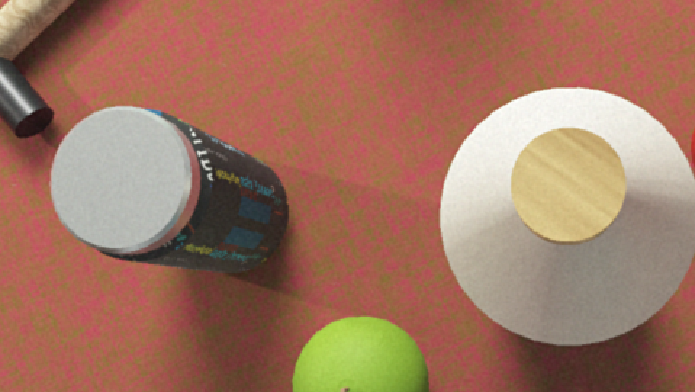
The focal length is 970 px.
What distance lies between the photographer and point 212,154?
1.549 ft

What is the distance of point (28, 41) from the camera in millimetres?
627

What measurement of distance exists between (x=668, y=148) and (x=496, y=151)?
59 millimetres

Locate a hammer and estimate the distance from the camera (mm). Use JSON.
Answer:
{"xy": [42, 0], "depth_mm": 615}

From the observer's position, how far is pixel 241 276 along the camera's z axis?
590 millimetres

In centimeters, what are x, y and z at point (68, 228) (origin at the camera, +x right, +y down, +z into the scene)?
(-12.5, 1.5, 45.4)

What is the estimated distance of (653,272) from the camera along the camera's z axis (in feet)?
0.968

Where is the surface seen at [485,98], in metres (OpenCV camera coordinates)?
(0.082, -0.058, 0.570)

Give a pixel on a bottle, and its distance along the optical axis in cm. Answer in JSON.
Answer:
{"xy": [569, 212], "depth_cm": 24.6}

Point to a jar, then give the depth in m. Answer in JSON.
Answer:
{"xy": [166, 193], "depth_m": 0.445}

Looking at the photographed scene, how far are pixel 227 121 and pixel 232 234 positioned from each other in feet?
0.392

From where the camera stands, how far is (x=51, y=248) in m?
0.620

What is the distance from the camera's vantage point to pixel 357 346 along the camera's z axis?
1.655 ft

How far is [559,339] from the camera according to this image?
12.38 inches

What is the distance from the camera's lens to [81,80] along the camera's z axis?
62.9 cm
